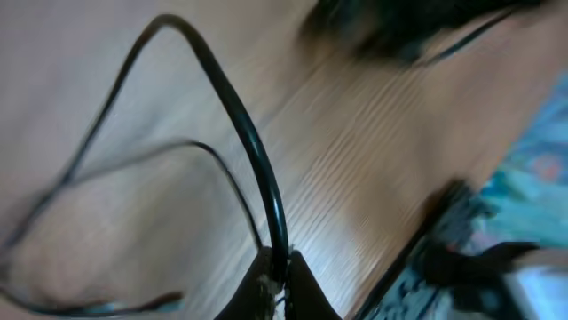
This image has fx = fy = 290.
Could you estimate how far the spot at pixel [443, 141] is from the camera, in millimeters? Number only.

465

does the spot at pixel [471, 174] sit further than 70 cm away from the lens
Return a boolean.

False

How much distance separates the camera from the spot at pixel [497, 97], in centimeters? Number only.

50.8

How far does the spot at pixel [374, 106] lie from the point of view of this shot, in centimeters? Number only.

41.7

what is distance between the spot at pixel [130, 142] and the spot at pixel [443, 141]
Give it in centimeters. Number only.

45.1

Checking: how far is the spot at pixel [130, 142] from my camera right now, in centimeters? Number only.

30.9

